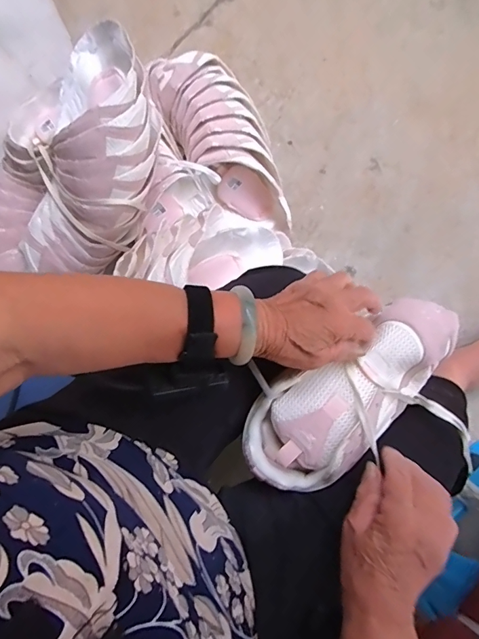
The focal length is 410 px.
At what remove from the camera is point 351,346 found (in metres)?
0.38

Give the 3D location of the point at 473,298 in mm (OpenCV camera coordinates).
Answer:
(473, -43, 833)

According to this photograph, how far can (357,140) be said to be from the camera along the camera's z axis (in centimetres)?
89.7

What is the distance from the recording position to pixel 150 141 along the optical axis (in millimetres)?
622

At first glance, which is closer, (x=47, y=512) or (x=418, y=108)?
(x=47, y=512)

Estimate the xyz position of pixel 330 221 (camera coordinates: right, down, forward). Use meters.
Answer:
(0.191, -0.205, 0.861)

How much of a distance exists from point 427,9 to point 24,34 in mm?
932

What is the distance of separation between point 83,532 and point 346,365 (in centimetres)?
26.0

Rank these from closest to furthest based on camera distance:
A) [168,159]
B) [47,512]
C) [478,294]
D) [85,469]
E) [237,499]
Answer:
[47,512]
[85,469]
[237,499]
[168,159]
[478,294]

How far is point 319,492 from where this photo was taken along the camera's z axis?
0.40 metres

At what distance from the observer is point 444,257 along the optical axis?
85.6cm

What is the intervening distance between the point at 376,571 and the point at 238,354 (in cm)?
18.8

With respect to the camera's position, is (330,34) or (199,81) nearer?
(199,81)

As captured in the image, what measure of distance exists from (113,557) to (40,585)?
4.3 cm

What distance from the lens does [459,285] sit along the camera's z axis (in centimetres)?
84.2

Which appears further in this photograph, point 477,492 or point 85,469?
point 477,492

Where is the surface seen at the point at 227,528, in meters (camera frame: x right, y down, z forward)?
(-0.011, 0.185, 0.366)

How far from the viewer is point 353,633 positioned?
0.950 ft

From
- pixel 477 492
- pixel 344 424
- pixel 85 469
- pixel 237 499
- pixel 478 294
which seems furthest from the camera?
pixel 478 294

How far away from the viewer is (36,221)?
65.7 centimetres

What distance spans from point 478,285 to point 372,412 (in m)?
0.61

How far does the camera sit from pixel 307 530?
38.4 centimetres

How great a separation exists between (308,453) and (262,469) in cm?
4.8
